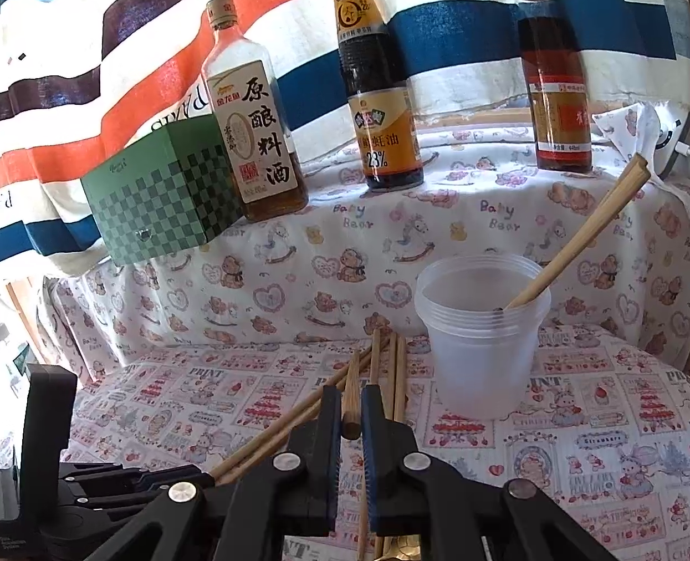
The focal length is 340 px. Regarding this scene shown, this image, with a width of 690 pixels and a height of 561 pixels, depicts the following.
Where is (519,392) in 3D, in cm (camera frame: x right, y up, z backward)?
(13.4, -8.4, -22.5)

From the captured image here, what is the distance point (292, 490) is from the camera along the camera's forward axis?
6.8cm

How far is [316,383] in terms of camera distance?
32.1cm

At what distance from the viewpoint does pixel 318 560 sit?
0.157 m

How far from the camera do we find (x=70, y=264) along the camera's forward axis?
1.406 feet

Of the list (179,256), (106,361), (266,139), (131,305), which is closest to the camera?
(266,139)

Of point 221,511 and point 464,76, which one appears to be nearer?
point 221,511

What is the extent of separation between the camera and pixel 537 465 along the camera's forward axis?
180 millimetres

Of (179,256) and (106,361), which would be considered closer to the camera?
(179,256)

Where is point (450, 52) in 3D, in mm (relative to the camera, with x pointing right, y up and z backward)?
(90, 200, -238)

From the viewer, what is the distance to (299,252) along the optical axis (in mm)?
337

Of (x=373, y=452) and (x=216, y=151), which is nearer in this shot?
(x=373, y=452)

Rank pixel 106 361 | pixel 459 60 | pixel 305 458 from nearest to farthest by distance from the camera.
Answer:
pixel 305 458, pixel 459 60, pixel 106 361

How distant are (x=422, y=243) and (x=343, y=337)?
140mm

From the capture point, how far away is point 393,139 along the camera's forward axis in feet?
0.982

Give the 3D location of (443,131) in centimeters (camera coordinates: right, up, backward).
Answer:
(11.7, 18.2, -37.3)

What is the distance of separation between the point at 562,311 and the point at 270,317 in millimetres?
320

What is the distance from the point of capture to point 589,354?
0.258 metres

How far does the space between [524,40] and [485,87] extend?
0.087 metres

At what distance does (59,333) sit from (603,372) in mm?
858

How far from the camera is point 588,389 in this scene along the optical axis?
0.222 m

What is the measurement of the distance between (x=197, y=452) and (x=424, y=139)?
0.414 m

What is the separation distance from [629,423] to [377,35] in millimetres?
394
